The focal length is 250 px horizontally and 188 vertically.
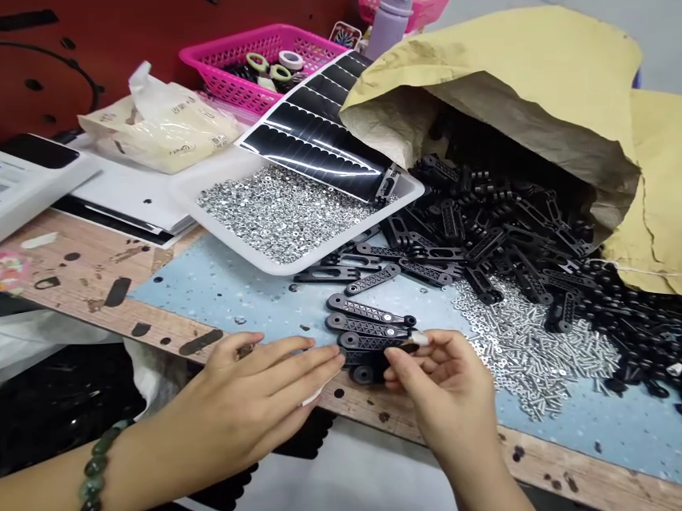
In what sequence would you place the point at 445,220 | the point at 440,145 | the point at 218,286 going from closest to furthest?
the point at 218,286 → the point at 445,220 → the point at 440,145

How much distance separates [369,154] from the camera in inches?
13.18

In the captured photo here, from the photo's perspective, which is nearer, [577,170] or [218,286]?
[218,286]

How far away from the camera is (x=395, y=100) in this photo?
1.109 ft

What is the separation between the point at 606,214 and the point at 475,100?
0.911 ft

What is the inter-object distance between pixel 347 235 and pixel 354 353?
15.9cm

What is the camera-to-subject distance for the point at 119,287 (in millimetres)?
265

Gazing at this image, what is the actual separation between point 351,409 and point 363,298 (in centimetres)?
13.3

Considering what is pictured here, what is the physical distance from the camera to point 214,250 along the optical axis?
296 millimetres

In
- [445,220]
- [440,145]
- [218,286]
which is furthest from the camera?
[440,145]

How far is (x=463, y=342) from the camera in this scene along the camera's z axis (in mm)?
197

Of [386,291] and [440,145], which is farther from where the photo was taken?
[440,145]

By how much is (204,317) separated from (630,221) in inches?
24.98

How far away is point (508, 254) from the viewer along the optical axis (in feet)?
1.04

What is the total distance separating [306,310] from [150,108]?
33.7 centimetres

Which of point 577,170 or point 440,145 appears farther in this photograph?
point 440,145

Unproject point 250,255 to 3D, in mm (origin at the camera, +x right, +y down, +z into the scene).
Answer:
(-81, -1, 241)

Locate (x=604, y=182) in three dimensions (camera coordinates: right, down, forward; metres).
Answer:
(0.381, -0.141, 0.316)

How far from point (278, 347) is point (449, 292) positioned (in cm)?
21.9

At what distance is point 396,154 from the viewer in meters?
0.32

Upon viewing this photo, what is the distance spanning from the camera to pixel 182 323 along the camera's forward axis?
0.26m

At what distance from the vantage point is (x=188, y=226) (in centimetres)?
30.0

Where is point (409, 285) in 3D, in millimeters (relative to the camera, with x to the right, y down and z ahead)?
(86, 50, 310)
